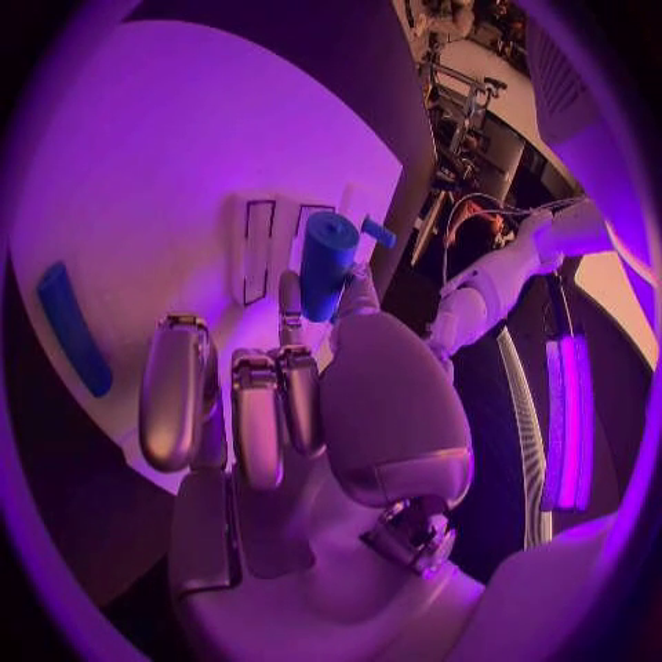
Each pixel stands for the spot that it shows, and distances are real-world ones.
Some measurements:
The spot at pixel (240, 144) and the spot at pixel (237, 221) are 0.033 m apart.
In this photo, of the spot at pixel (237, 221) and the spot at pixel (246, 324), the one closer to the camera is the spot at pixel (237, 221).
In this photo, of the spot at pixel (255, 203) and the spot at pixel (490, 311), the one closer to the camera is the spot at pixel (255, 203).
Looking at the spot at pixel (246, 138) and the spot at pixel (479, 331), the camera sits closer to the spot at pixel (246, 138).
